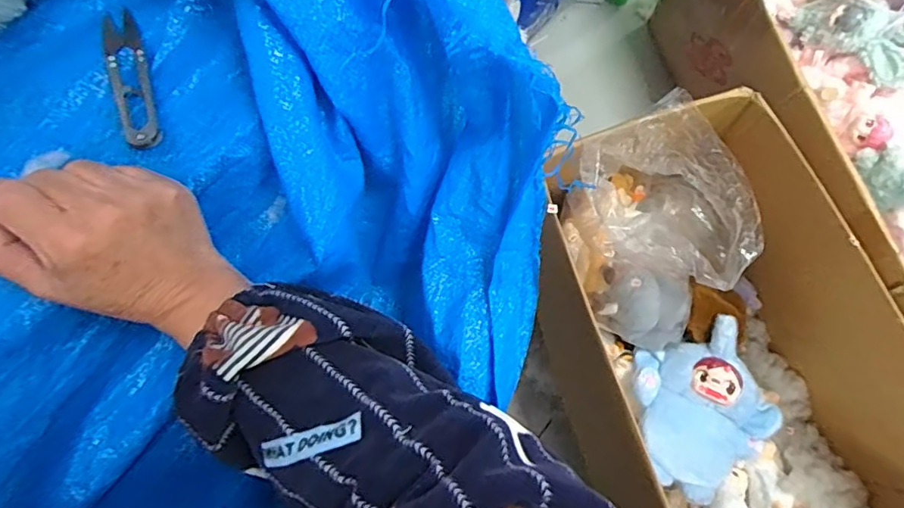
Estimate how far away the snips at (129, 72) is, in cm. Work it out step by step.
Opposite edges: (121, 13), (148, 149)
Physical size ≈ 8.8 cm
Apparent size = √((148 - 121)² + (149 - 13)²) = 139 px
Focal length ≈ 530 px
Distance from the camera = focal length · physical size / apparent size = 530 · 8.8 / 139 = 33.6 cm
